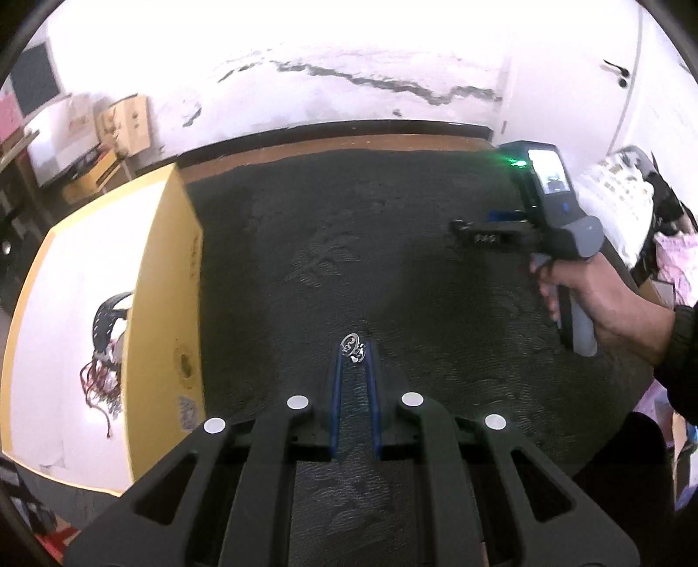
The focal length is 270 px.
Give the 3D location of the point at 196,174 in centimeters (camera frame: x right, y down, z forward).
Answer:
(-88.0, -61.9, 126.2)

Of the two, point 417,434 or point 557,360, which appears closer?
point 417,434

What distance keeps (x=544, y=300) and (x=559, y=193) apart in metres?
0.14

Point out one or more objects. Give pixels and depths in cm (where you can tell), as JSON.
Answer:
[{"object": "yellow box", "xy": [168, 279], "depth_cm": 19.1}, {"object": "small ornament", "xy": [351, 344]}]

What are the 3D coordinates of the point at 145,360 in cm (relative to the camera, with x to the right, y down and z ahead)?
(-12.9, 4.9, 12.7)

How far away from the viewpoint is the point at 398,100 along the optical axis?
4.438 feet

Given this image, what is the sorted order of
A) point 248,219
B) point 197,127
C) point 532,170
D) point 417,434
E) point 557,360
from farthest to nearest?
point 197,127 > point 248,219 > point 557,360 > point 532,170 > point 417,434

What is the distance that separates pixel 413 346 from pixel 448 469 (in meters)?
0.19

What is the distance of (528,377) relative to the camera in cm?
20.7

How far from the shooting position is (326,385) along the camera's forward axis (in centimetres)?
8.7

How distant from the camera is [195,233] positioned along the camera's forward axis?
28.3cm

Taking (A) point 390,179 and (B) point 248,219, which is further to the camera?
(A) point 390,179

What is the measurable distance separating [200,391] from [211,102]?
1543mm

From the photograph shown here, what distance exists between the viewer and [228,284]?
267mm

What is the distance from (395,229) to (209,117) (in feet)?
4.83

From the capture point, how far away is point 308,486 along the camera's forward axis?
157mm

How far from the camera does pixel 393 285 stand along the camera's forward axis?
0.886ft

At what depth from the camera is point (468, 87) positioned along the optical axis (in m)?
1.30
